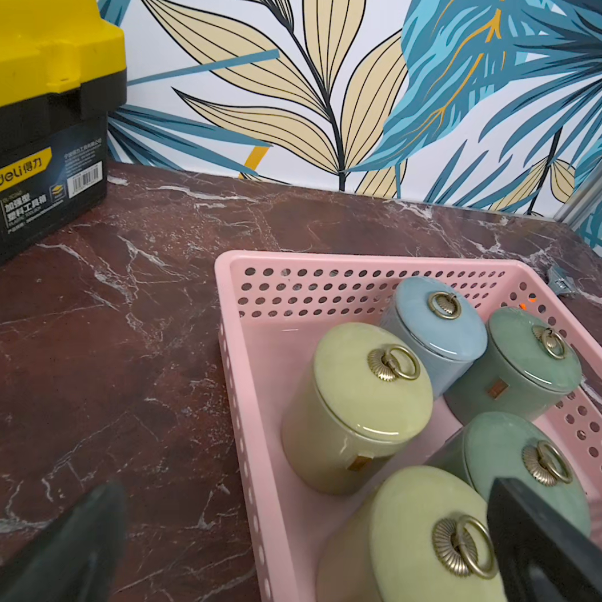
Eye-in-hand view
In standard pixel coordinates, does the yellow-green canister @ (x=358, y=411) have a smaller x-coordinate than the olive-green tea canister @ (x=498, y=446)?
yes
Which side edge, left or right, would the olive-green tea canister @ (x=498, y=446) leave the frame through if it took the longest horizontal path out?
left
